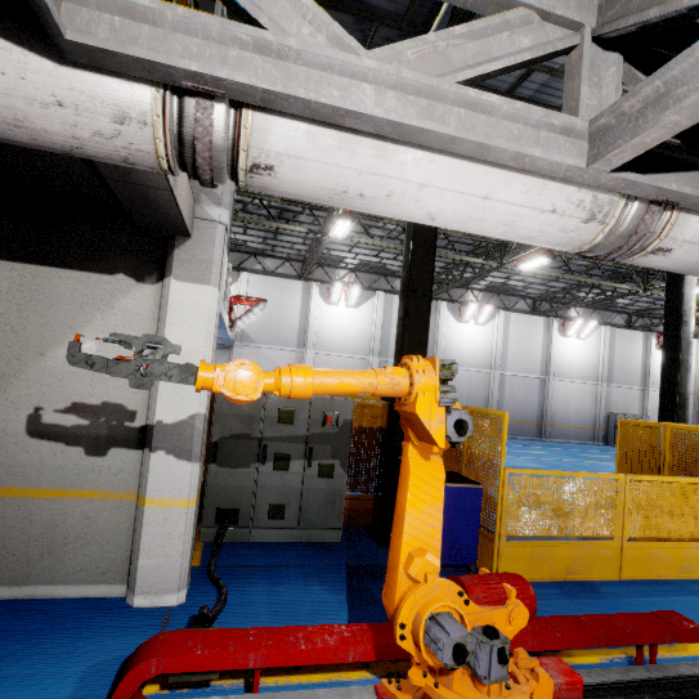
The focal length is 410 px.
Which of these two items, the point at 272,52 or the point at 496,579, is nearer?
the point at 272,52

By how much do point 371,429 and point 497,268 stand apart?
529 inches

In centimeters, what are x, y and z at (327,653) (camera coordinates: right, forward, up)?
(-15, 275, -209)

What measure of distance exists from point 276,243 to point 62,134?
20341 millimetres

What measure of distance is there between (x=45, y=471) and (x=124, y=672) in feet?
7.82

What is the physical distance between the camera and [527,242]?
216 centimetres

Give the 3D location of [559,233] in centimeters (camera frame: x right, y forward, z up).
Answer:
(101, 203, 56)

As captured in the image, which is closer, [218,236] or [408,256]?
[218,236]

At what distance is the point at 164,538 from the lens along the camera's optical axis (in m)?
4.08

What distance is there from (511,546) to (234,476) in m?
3.94

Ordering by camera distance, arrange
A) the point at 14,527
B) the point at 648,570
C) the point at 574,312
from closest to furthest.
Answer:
the point at 14,527, the point at 648,570, the point at 574,312

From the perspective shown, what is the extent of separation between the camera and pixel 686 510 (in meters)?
6.28

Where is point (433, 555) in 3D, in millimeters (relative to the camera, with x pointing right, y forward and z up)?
(497, 2426, -1231)

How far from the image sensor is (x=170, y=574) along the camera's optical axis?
4073mm

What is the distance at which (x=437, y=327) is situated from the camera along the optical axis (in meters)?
25.2

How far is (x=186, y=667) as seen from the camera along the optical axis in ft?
8.30

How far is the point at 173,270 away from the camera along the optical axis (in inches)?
168

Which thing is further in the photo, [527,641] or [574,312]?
[574,312]

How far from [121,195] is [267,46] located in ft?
8.35

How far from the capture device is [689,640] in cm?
352

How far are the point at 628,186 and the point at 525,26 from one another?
0.79m

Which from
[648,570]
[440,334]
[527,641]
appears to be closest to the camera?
[527,641]

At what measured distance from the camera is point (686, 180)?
1920mm
